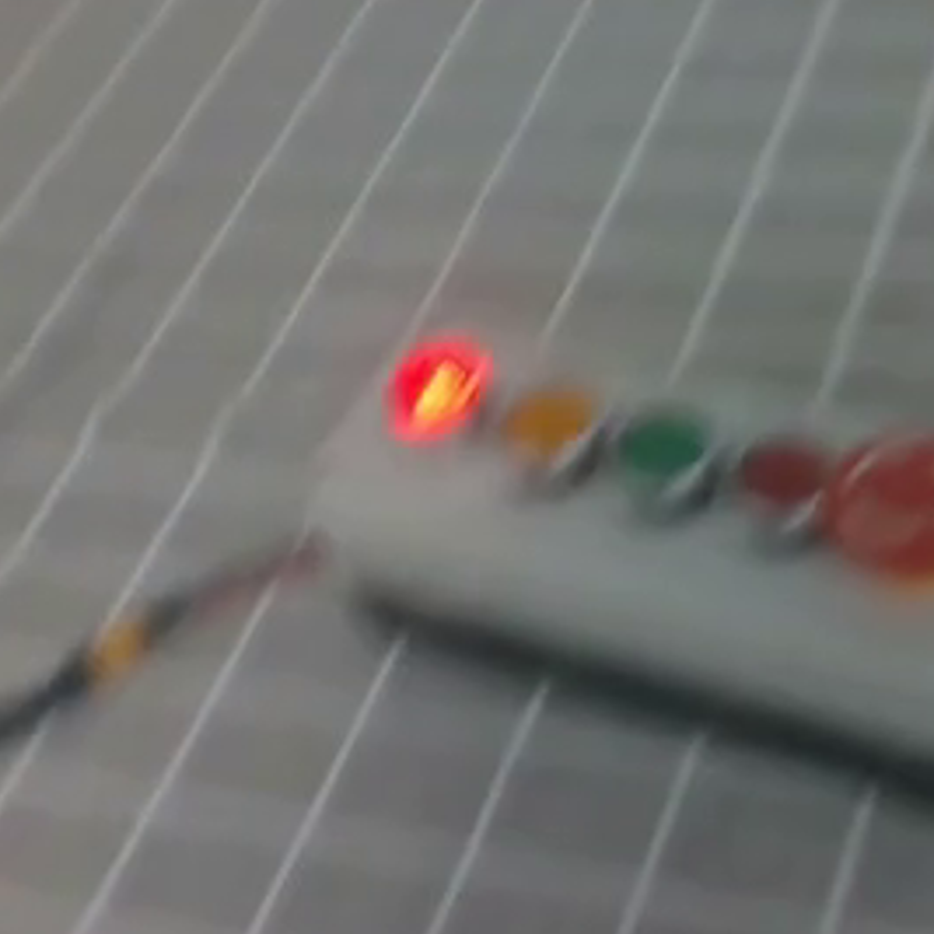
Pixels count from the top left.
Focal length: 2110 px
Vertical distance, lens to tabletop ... 42.9 cm
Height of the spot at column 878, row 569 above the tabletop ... 7.4 cm
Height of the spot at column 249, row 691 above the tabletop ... 0.0 cm
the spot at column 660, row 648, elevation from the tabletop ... 4.4 cm
